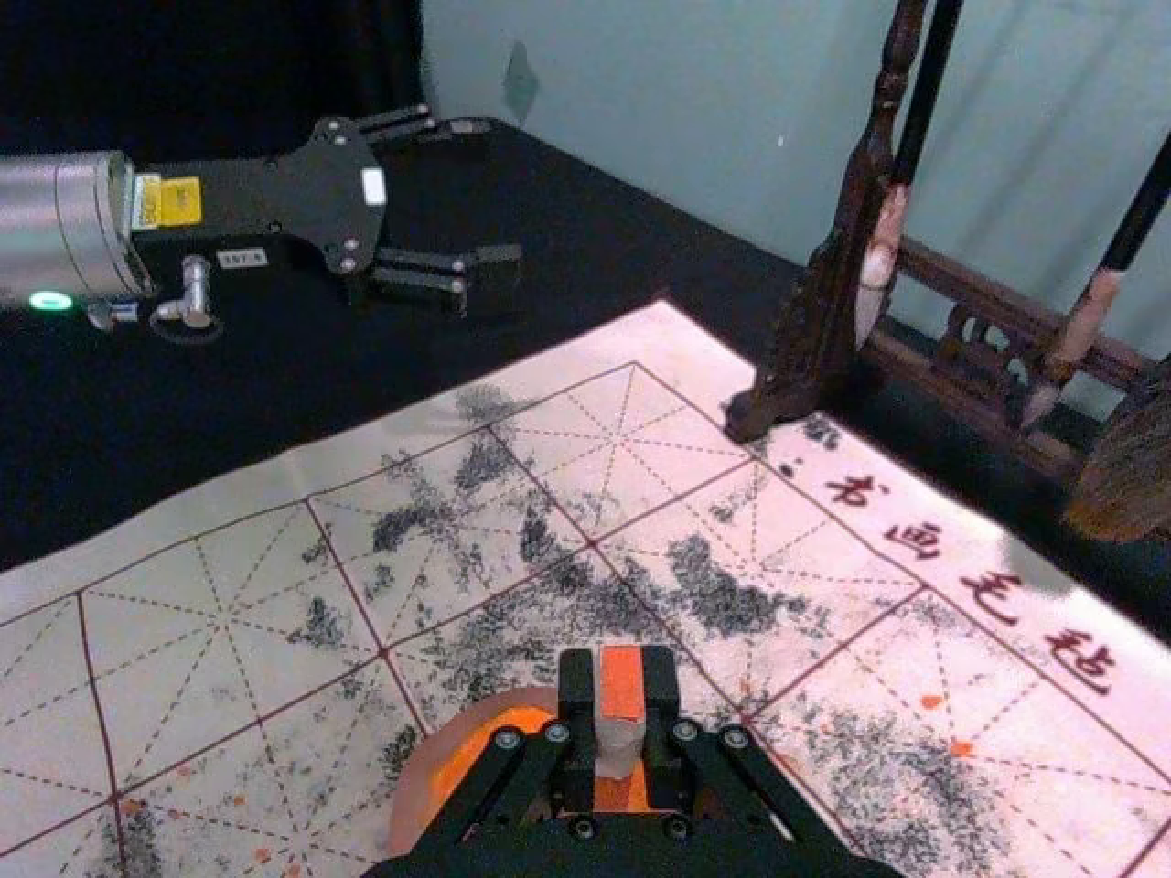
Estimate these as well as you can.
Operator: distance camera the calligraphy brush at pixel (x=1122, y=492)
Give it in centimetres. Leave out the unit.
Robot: 22
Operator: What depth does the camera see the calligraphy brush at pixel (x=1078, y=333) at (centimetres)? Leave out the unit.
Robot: 23
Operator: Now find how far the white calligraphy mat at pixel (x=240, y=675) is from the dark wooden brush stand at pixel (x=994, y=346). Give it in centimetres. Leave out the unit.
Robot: 32
